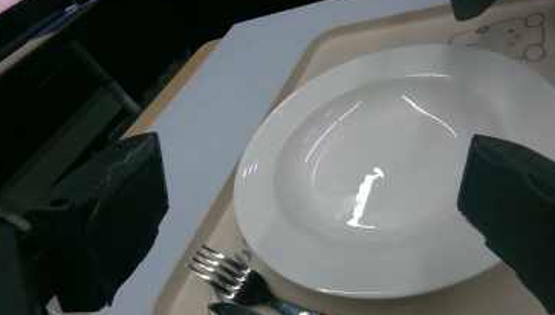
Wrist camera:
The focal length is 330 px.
Input: Guess how far the bear drawing at pixel (516, 37) is from the lens.
Output: The camera is 27.4 centimeters from the bear drawing at pixel (516, 37).
Input: Distance from camera to the point at (142, 107): does it exceed 400 centimeters?
Output: no
Input: How far does the camera sit from the fork at pixel (234, 277)?
Output: Somewhere near 23.6 centimeters.
Input: depth from camera for the plate at pixel (407, 162)
Output: Around 24.0 centimeters.
Input: Along the viewing direction, how far away is the point at (153, 136)?
Output: Depth: 9.3 centimeters.
Input: Let me check the distance from the plate at pixel (407, 162) to the bear drawing at pixel (516, 37).
Output: My estimate is 15.5 centimeters.
Input: depth of the point at (378, 297)
Output: The point at (378, 297) sits about 15.3 centimeters away.
Input: Am I right that the point at (401, 240) is closer to the camera than the point at (428, 168), or not?
Output: yes
